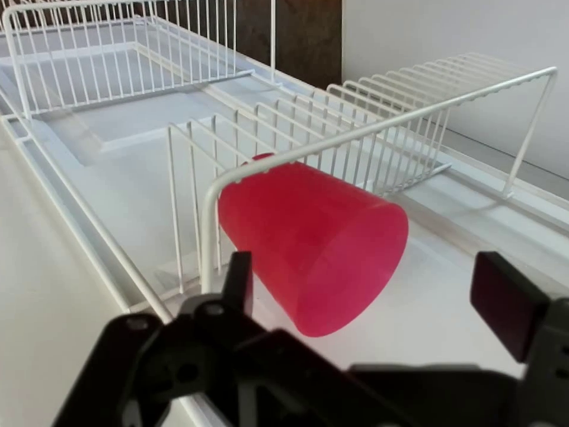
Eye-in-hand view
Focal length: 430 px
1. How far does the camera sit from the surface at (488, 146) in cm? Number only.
95.2
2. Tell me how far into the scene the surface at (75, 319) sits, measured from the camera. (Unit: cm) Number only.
25.6
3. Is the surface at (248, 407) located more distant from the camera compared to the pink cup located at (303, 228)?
No
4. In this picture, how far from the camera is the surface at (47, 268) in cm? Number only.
29.1
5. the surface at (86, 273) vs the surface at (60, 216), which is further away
surface at (60, 216)
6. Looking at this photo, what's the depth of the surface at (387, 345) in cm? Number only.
25.7
